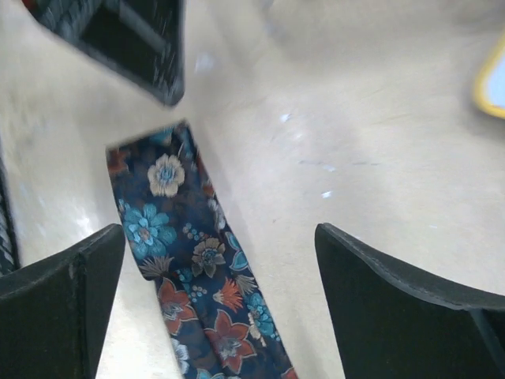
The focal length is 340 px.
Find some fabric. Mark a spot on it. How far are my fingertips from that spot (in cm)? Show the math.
Where the fingertips would meet: pixel (218, 230), depth ≈ 15.0 cm
Fabric: pixel (185, 245), depth ≈ 19.3 cm
Ahead = object depth - fingertip depth = 19.3 - 15.0 = 4.3 cm
Right of the fingertips ≈ -2.0 cm
Down from the fingertips ≈ 1.3 cm
Straight-line distance = √(ahead² + right² + down²) = √(4.3² + (-2.0)² + 1.3²) = 4.9 cm
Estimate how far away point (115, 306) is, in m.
0.237
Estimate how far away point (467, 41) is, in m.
0.290
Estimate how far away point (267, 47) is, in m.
0.291
